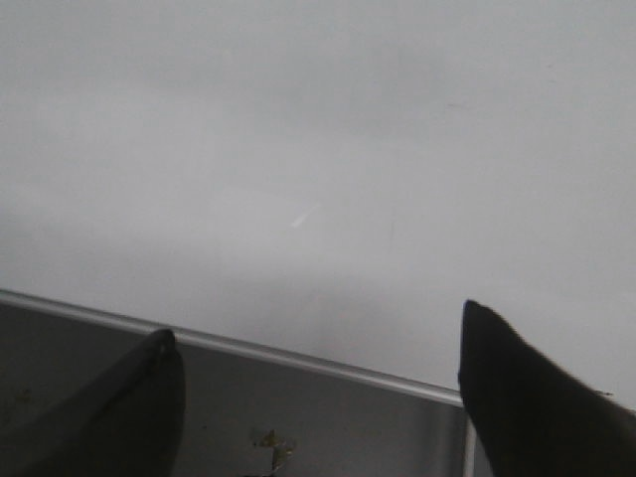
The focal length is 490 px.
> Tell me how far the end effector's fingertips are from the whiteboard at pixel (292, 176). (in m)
0.226 m.
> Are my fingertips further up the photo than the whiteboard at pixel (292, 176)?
No.
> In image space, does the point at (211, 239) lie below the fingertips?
No.
